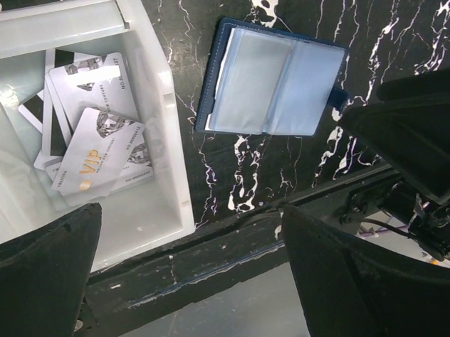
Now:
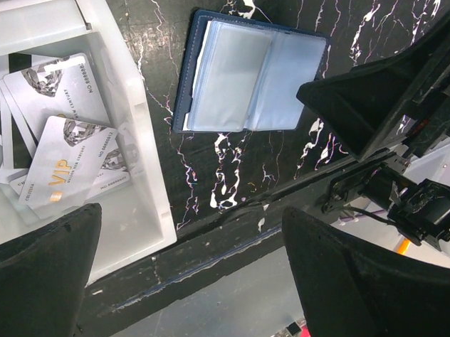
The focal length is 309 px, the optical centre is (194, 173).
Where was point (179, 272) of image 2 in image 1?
[195, 274]
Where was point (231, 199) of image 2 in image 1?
[249, 203]
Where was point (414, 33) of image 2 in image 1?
[434, 46]
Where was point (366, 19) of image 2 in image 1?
[384, 32]
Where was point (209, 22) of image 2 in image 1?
[233, 29]
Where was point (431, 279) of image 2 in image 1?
on the gripper
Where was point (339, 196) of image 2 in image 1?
[358, 208]
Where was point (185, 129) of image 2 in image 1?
[207, 128]
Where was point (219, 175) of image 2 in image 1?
[238, 177]
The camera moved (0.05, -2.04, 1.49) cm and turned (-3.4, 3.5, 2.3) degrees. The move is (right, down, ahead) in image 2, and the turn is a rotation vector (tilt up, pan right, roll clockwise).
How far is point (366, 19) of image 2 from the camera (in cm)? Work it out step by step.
In image 1: (384, 32)
Lens distortion: small
With the camera's turn undone = (384, 32) rotated by (3.4, -3.5, -2.3) degrees = (358, 7)
Shift in y = 7 − 19 = -12 px
Pixels from centre = 7 − 173 = -166 px
Depth = (focal length × move down − pixels from centre × move ahead) ÷ shift = (309 × (-2.04) − (-166) × 1.49) ÷ (-12) = (-630.36 − (-247.34)) ÷ (-12) = -383.02 ÷ (-12) = 31.9 cm
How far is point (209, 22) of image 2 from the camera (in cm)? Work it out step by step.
In image 1: (233, 29)
Lens distortion: small
With the camera's turn undone = (233, 29) rotated by (3.4, -3.5, -2.3) degrees = (209, 6)
Shift in y = 6 − 22 = -16 px
Pixels from centre = 6 − 173 = -167 px
Depth = (focal length × move down − pixels from centre × move ahead) ÷ shift = (309 × (-2.04) − (-167) × 1.49) ÷ (-16) = (-630.36 − (-248.83)) ÷ (-16) = -381.53 ÷ (-16) = 23.8 cm
